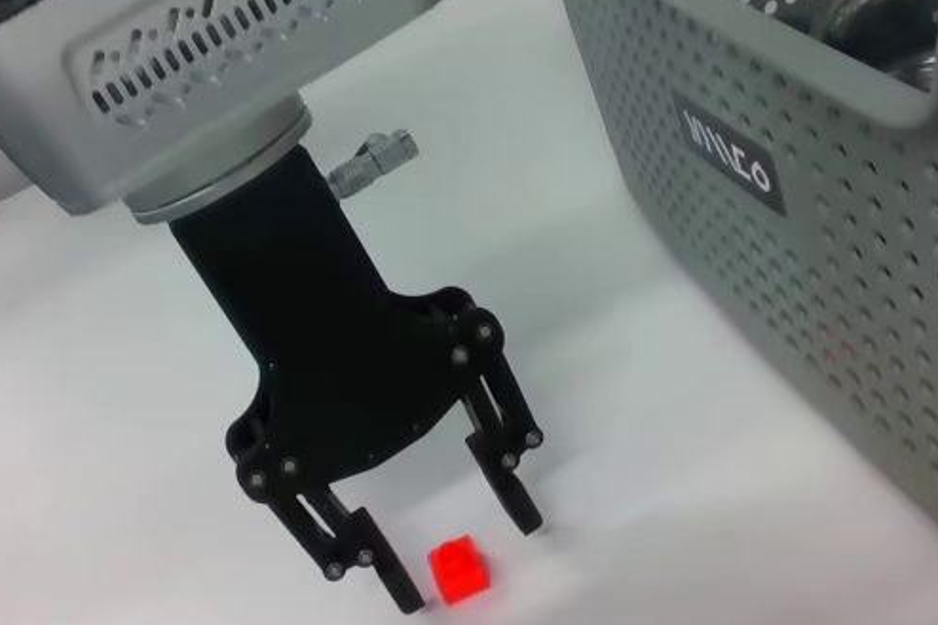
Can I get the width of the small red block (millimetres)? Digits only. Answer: 18
